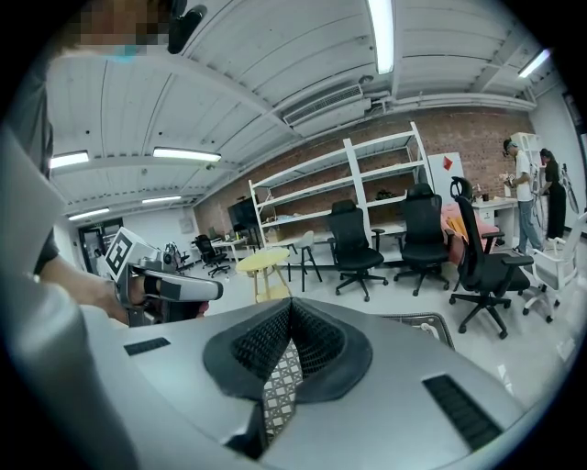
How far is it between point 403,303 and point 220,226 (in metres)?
5.150

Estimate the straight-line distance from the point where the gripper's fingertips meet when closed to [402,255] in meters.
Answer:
1.678

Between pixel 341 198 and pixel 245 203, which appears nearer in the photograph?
pixel 341 198

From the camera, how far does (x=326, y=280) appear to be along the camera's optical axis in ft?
6.667

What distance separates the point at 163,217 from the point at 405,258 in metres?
7.122

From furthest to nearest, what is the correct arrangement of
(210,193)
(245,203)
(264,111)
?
(210,193) → (245,203) → (264,111)

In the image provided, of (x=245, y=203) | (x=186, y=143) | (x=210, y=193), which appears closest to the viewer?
(x=186, y=143)

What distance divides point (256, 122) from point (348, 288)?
2919 mm

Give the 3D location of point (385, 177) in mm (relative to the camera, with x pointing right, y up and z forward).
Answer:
(1589, 935, 2050)

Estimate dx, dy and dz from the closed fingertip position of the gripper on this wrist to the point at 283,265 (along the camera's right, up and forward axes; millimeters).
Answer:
(-205, -703, 2943)

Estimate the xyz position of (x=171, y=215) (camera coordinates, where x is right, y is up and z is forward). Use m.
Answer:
(-5.010, 0.683, 4.599)

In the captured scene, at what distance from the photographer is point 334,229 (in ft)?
5.996

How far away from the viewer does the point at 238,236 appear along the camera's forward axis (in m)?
3.735

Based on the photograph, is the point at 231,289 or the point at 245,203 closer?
the point at 231,289

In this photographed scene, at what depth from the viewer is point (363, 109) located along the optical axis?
1689mm

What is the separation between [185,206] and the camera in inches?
202.39

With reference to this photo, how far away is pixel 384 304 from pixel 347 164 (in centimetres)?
230.2

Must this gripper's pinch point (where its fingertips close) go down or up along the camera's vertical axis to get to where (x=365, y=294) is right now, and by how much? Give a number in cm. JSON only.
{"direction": "down", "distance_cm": 68.8}

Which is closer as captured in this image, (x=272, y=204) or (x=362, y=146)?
(x=362, y=146)

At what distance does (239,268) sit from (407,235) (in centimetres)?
200.5

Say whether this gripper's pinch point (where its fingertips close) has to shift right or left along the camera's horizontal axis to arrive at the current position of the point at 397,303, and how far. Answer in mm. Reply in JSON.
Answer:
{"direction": "right", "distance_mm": 1085}

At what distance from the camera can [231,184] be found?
3954 mm

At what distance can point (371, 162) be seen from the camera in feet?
6.975

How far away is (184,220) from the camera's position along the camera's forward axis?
5.088 m

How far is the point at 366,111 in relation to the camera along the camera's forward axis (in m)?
1.799

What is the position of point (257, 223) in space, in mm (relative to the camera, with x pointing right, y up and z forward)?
(-838, 195, 3166)

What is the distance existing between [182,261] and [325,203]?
5520 mm
